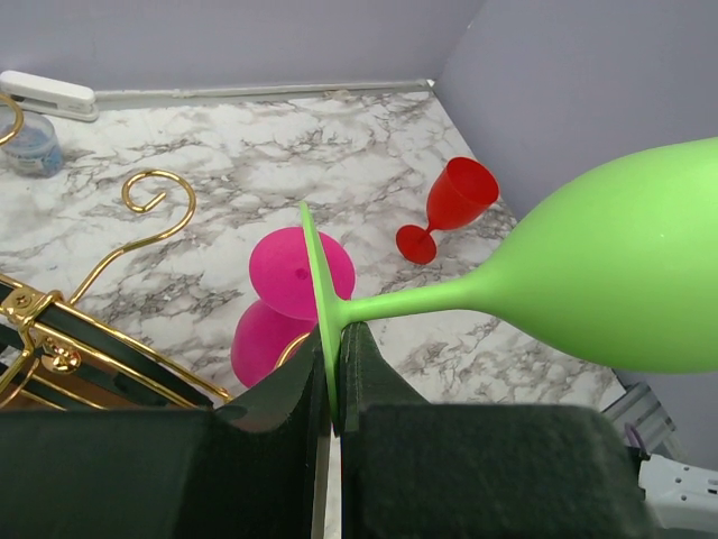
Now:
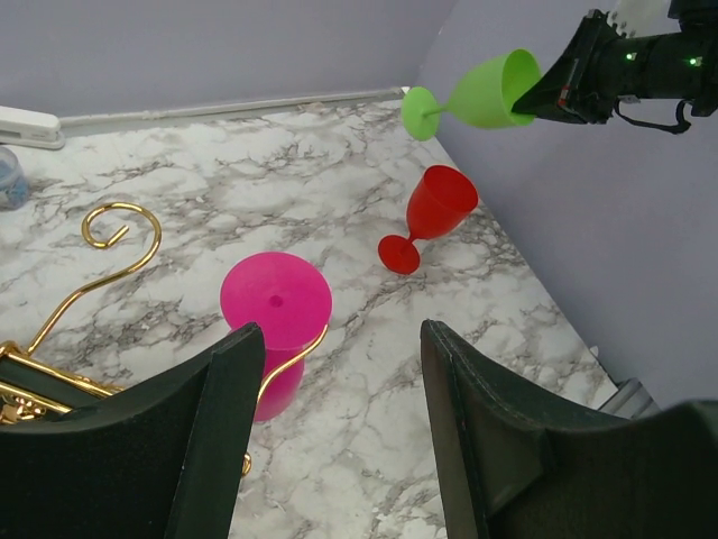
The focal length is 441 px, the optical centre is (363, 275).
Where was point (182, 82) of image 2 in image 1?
[213, 62]
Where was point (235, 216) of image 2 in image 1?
[258, 196]
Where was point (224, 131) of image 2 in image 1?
[252, 113]
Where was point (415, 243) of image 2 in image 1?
[433, 234]
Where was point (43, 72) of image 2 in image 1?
[81, 45]
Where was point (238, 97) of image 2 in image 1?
[266, 80]
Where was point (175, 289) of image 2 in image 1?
[197, 263]
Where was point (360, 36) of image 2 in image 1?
[390, 26]
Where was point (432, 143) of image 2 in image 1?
[455, 136]
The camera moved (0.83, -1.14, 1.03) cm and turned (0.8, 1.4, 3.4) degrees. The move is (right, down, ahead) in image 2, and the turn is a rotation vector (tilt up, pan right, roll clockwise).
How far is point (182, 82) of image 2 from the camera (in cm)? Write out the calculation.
Match in image 1: (213, 62)
Lens distortion: small
With the camera's turn undone = (213, 62) rotated by (-0.8, -1.4, -3.4) degrees = (190, 77)
Disparity in x = 190 − 182 = 8 px, too small to triangulate
Depth ≈ 67.1 cm
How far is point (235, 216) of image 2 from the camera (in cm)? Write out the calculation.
Match in image 1: (258, 196)
Lens distortion: small
With the camera's turn undone = (258, 196) rotated by (-0.8, -1.4, -3.4) degrees = (242, 209)
Disparity in x = 242 − 235 = 7 px, too small to triangulate
Depth ≈ 63.9 cm
